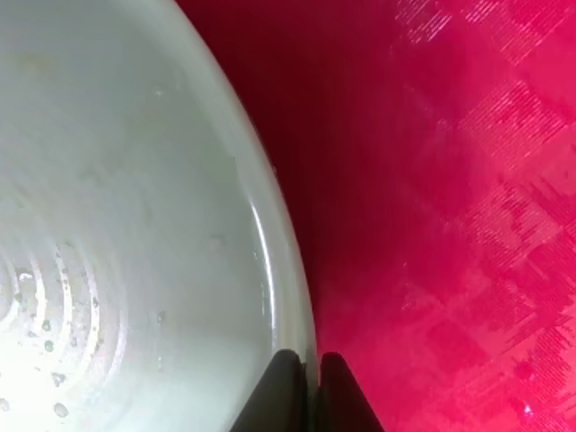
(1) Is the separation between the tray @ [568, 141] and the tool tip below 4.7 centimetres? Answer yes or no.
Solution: No.
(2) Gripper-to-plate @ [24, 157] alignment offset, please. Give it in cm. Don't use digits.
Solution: Left: six centimetres; up: three centimetres.
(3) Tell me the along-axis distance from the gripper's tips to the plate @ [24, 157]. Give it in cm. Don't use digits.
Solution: Three centimetres.
